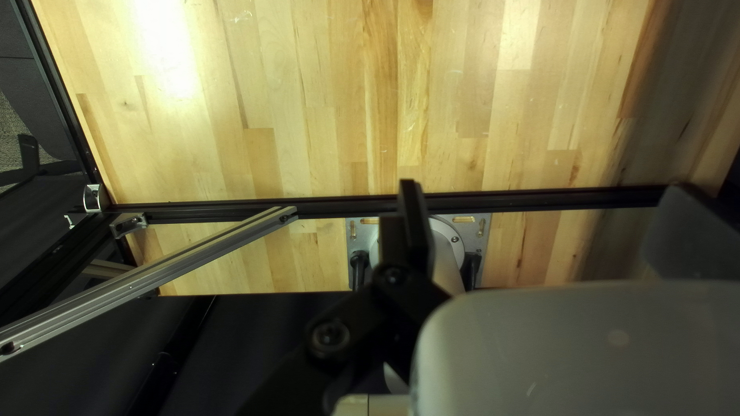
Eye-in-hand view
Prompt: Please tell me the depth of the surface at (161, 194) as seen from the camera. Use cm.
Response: 51.4 cm

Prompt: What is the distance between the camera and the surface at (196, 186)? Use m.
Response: 0.508 m

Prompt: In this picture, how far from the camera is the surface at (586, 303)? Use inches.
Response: 2.9 in

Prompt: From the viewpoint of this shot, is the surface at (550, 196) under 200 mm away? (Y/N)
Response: N

